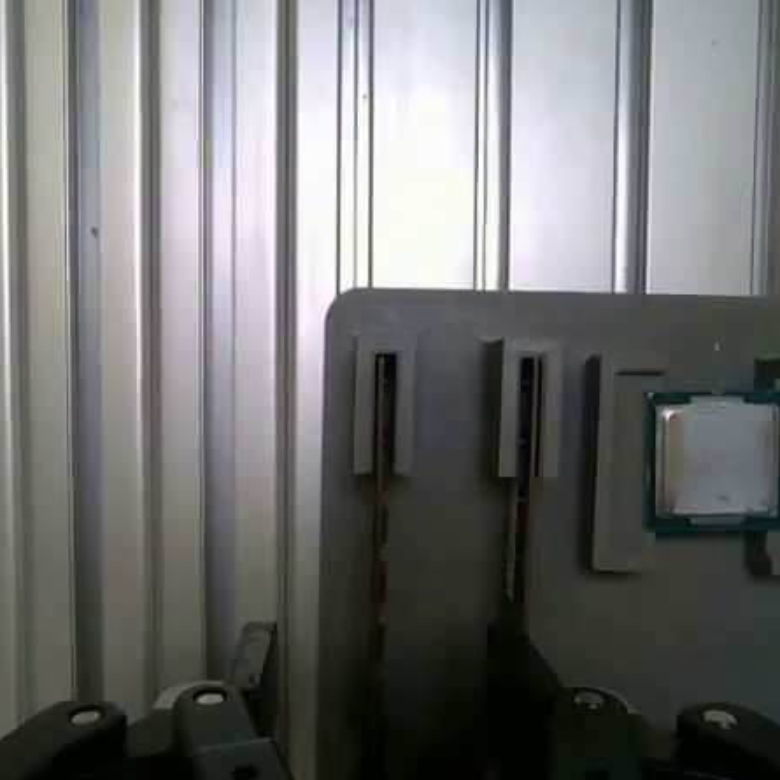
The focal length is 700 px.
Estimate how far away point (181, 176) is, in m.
0.199
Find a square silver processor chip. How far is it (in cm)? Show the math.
Pixel: (716, 465)
Opposite edges: (717, 397), (717, 521)
Span in the image = 521 − 397 = 124 px
Real span ≈ 3.3 cm
Distance = focal length × real span / span in the image = 700 × 3.3 / 124 = 18.6 cm
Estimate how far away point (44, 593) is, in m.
0.207
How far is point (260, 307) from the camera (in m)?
0.200
